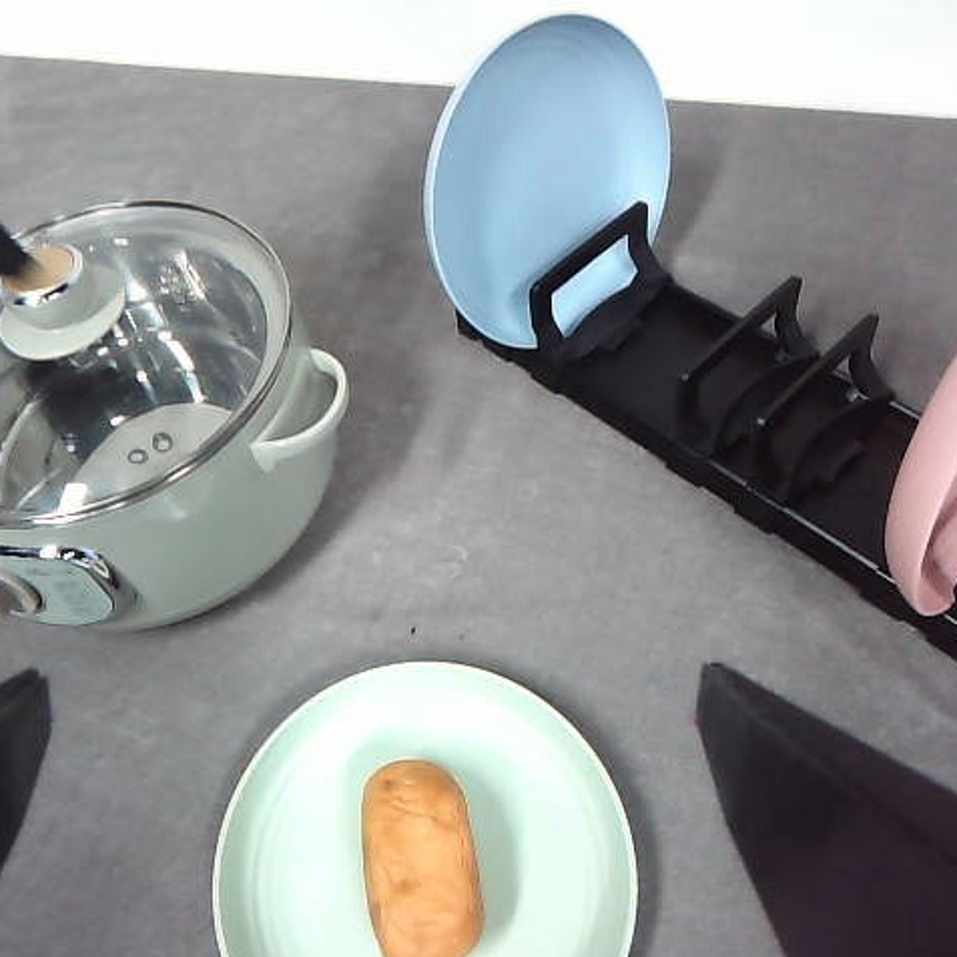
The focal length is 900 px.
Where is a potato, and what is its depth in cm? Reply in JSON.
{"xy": [418, 833], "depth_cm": 40.8}
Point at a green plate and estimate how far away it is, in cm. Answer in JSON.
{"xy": [546, 813], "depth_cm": 44.7}
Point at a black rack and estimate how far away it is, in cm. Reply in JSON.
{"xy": [791, 430], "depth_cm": 53.2}
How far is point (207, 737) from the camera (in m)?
0.508
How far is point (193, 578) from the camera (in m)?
0.496
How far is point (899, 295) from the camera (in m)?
0.605
